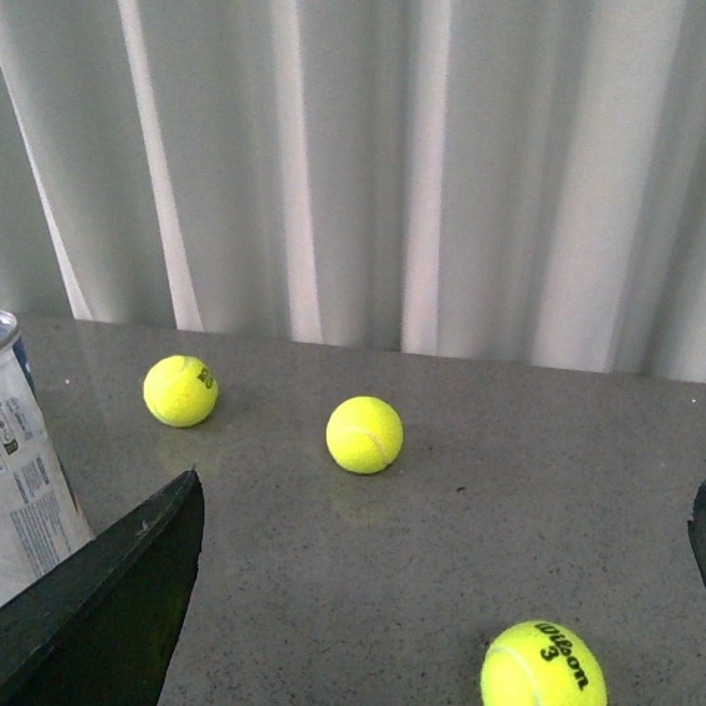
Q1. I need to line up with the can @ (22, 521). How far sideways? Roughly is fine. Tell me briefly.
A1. It comes to 22 centimeters to the left.

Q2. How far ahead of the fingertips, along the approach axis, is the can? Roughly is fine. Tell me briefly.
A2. 16 centimeters forward.

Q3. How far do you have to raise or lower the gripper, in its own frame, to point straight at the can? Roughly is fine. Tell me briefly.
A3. That's 17 centimeters down, gripper frame.

